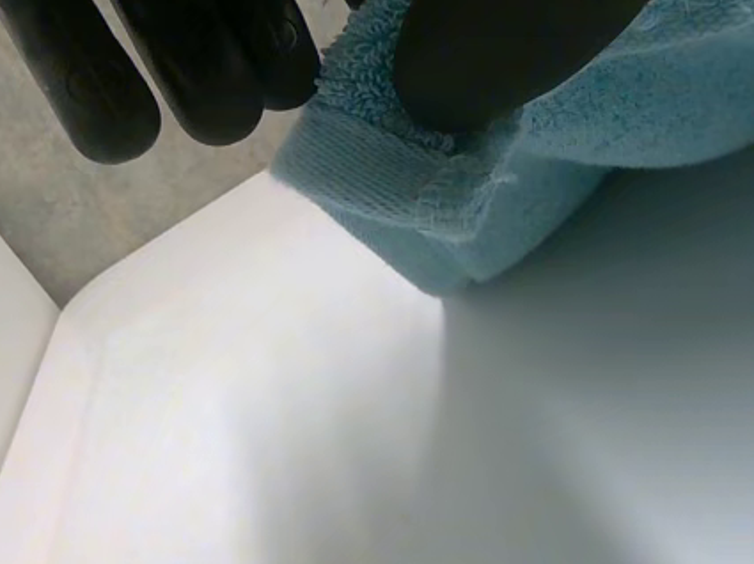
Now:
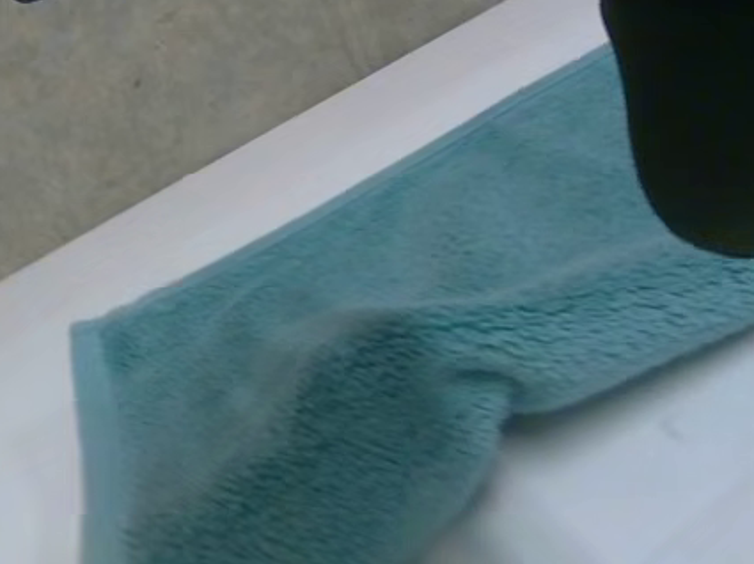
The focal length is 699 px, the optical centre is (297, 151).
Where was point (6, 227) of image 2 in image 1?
[204, 155]
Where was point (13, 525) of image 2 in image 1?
[305, 420]
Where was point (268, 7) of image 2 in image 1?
out of view
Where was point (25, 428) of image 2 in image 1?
[283, 333]
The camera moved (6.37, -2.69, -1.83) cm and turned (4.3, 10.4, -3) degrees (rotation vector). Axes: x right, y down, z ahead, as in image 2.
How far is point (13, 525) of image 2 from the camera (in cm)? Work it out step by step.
In image 1: (305, 420)
Lens distortion: small
Corrected for the turn = (305, 420) rotated by (-4.3, -10.4, 3) degrees = (159, 484)
Shift in x = 159 − 13 = 146 px
Pixels from centre = 159 − 297 = -138 px
Depth = (focal length × move right − pixels from centre × move ahead) ÷ shift = (699 × 6.37 − (-138) × (-1.83)) ÷ 146 = (4452.63 − 252.54) ÷ 146 = 4200.09 ÷ 146 = 28.8 cm
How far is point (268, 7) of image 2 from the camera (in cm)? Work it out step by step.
In image 1: out of view, so can't triangulate
Depth ≈ 67.0 cm
